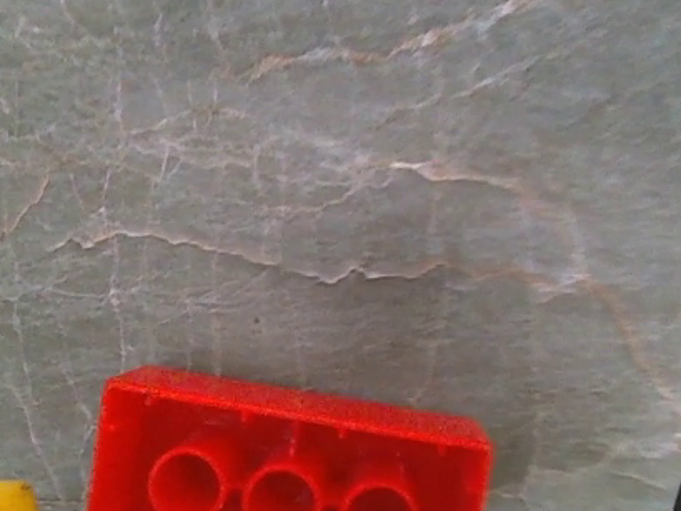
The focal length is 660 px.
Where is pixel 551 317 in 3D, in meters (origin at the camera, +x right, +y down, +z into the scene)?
(0.040, 0.012, 0.124)

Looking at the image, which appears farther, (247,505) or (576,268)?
(576,268)

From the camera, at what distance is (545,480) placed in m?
0.124

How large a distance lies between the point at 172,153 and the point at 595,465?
102 millimetres

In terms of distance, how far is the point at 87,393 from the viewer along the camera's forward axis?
13.0 centimetres

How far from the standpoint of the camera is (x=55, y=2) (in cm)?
13.3

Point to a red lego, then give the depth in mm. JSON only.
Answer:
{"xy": [288, 501], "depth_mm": 110}

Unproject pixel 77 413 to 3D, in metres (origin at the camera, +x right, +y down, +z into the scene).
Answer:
(-0.053, 0.032, 0.130)

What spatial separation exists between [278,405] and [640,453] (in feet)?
0.228

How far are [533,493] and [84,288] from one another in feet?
0.317

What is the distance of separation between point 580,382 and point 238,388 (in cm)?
6.4

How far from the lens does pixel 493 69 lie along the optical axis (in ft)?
0.416

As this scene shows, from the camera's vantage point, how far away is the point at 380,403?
12.6cm

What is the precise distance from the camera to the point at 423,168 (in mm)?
127

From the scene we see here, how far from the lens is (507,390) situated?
0.125m

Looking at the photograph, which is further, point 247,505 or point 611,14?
point 611,14

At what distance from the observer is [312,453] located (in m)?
0.110
